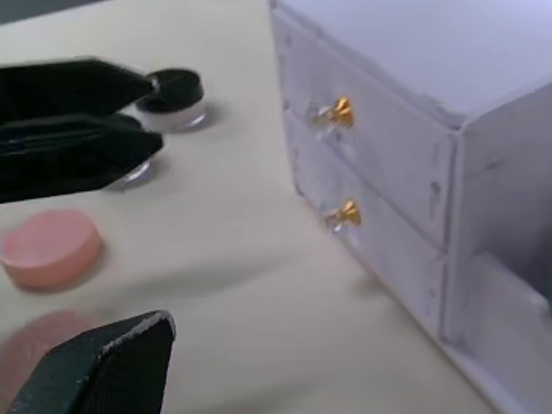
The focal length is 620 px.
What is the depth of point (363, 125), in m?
0.251
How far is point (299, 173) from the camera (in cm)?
34.3
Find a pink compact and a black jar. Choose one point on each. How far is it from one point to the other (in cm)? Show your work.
Pink compact: at (52, 249), depth ~ 32.4 cm
Black jar: at (170, 95), depth ~ 43.2 cm
Gap across the image ~ 11.9 cm
Depth gap = 43.2 - 32.4 = 10.8 cm
Distance = sqrt(gap across the image**2 + depth gap**2) = sqrt(11.9**2 + 10.8**2) = 16.1 cm
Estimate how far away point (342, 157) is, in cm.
28.1
